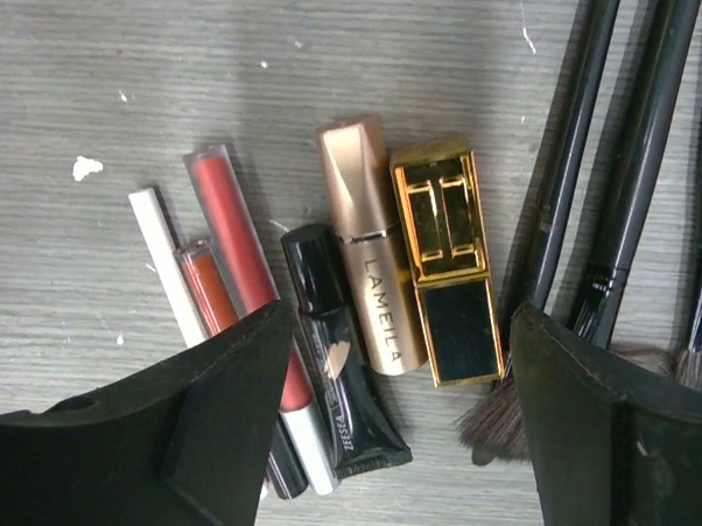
Which way does the gold-and-black lipstick located at (449, 257) slide in the picture if it's pulled toward the black tube located at (337, 346), left or right?
Answer: left
To move the gold-and-black lipstick located at (449, 257) onto the spot of the black tube located at (337, 346) by the shortest path, which way does it go in the image, left or right?
Answer: left
